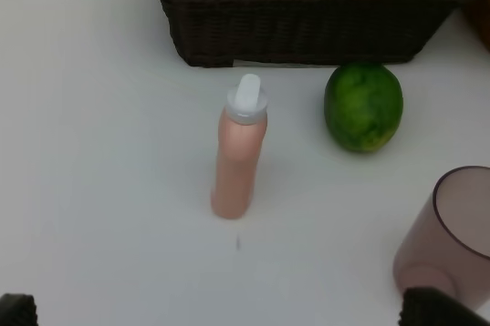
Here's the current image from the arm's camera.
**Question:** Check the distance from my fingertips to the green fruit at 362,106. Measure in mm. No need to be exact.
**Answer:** 352

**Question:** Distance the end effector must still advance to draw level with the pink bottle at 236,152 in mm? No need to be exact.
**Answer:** 241

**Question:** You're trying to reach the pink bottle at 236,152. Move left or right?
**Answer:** right

